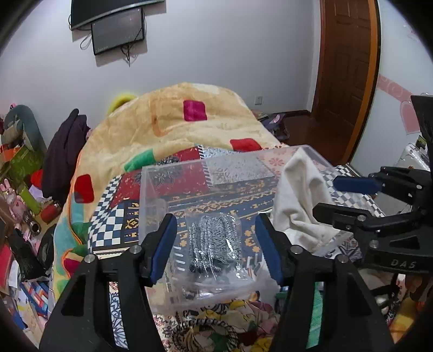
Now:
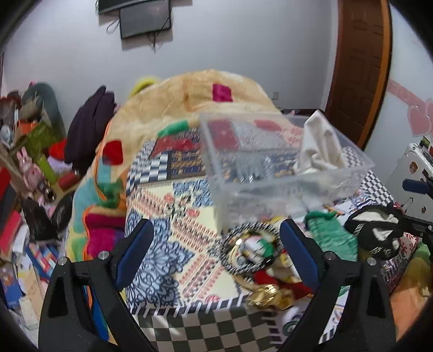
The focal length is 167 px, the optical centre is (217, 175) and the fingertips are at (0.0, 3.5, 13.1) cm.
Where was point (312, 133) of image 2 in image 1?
[292, 183]
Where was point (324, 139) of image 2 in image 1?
[309, 190]
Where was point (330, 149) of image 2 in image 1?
[317, 201]
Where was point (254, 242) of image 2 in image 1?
[204, 339]
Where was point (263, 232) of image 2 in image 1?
[216, 327]
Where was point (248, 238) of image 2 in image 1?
[198, 332]
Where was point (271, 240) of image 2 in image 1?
[224, 334]
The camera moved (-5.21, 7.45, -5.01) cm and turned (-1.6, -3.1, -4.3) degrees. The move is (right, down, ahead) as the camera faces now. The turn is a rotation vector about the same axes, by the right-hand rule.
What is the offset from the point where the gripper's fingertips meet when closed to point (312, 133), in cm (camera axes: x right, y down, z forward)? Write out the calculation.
Same point in image 1: (292, 183)
Lens distortion: too large to triangulate
Estimated depth ≈ 22.1 cm
Right of the camera ≈ 14.8 cm
Down from the camera ≈ -6.4 cm
From the fingertips = (right, down, depth) - fingertips = (14.8, -6.4, 22.1) - (0.0, 3.5, 13.1) = (14.8, -9.9, 9.0) cm
Between the fingers? no
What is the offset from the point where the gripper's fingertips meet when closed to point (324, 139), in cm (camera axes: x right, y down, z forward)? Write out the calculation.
Same point in image 1: (309, 190)
Lens distortion: too large to triangulate
Estimated depth ≈ 21.3 cm
Right of the camera ≈ 16.5 cm
Down from the camera ≈ -5.5 cm
From the fingertips = (right, down, depth) - fingertips = (16.5, -5.5, 21.3) - (0.0, 3.5, 13.1) = (16.5, -9.0, 8.2) cm
Between the fingers? no
